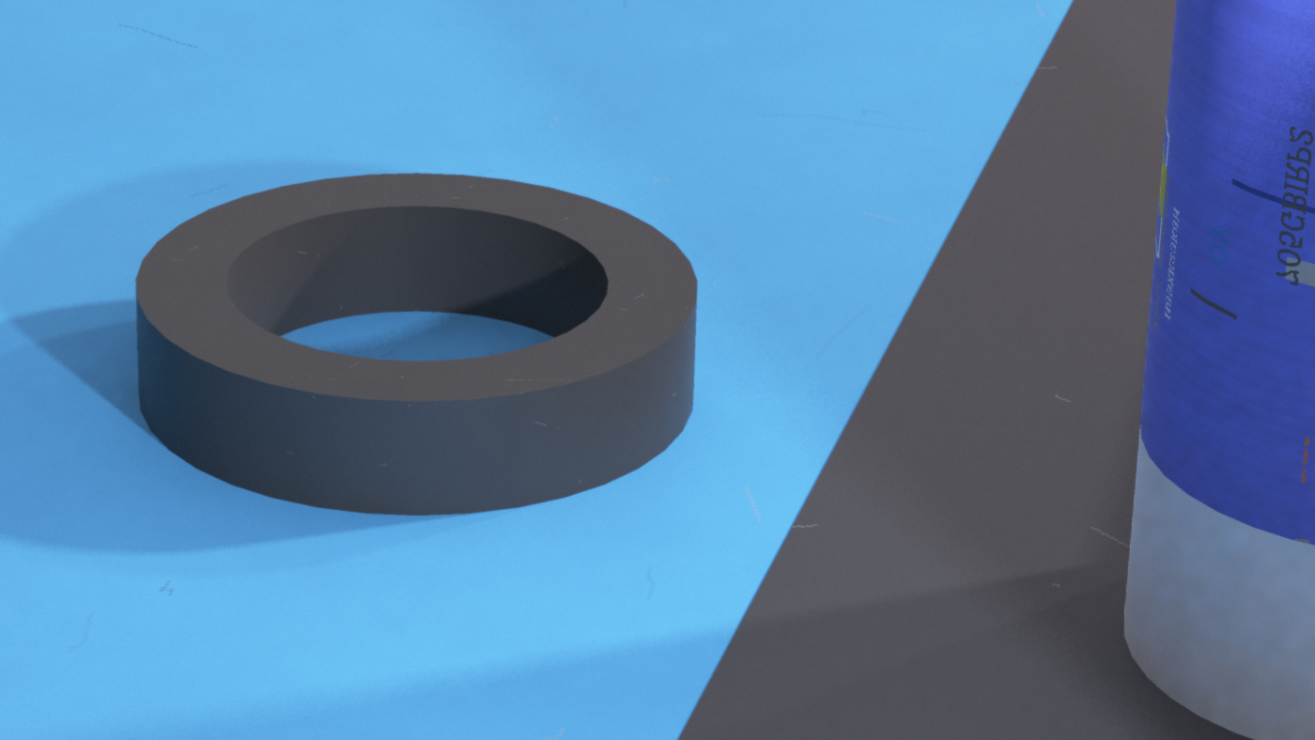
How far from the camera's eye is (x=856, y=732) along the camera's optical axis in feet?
2.376

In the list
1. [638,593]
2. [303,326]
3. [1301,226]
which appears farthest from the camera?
[303,326]

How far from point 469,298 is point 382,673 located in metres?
0.154

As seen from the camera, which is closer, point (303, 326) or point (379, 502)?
point (379, 502)

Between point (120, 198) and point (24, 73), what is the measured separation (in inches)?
3.18

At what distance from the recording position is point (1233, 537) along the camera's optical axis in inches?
28.14

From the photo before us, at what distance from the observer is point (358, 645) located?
2.453 feet

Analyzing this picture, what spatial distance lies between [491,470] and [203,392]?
0.058 metres

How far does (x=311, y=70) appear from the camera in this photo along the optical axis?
100.4cm

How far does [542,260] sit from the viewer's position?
2.836 ft

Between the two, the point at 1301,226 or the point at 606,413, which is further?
the point at 606,413

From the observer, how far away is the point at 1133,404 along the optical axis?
847 millimetres

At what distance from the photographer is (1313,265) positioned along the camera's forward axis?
686mm

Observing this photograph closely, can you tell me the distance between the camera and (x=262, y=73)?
39.41 inches

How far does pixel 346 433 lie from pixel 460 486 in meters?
0.024

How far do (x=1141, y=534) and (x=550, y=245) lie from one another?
0.170m

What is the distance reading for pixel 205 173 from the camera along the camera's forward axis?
0.944m

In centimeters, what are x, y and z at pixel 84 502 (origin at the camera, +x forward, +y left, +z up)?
(79.5, 10.9, -2.5)

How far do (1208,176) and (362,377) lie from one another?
7.02 inches

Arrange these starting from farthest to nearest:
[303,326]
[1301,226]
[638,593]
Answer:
[303,326]
[638,593]
[1301,226]

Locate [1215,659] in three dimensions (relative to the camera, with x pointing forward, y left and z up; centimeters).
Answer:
(72.6, -9.7, -5.0)

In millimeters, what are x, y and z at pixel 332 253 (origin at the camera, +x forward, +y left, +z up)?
(868, 67, 24)

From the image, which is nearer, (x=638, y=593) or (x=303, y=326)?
(x=638, y=593)
